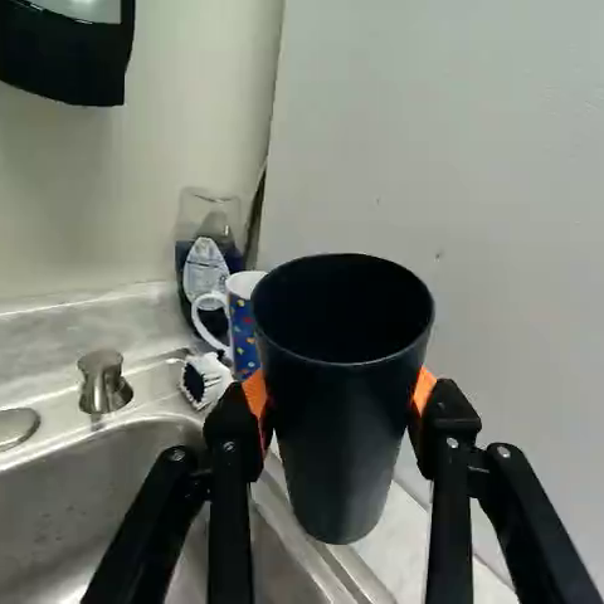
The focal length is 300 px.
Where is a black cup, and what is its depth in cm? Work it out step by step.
Position in the image: (344, 320)
Endpoints: (335, 254), (374, 525)
Size in pixels = √((374 − 335)² + (525 − 254)²) = 274 px
True size ≈ 15.1 cm
Depth = focal length × true size ÷ size in pixels = 300 × 15.1 ÷ 274 = 16.5 cm
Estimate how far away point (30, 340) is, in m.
0.35
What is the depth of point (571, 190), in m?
0.20
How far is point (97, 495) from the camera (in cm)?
34.3
